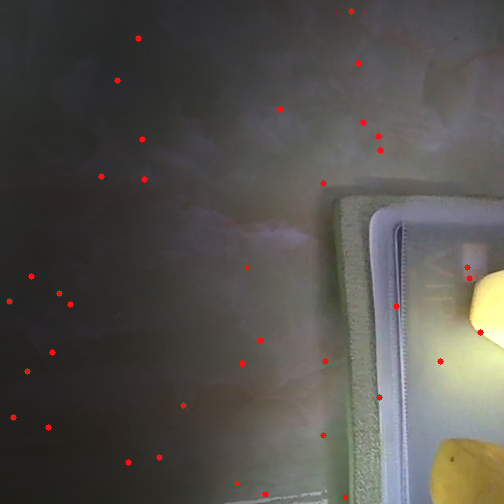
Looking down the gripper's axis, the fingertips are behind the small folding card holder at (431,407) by 4 centimetres.
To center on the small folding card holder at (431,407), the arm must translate right.
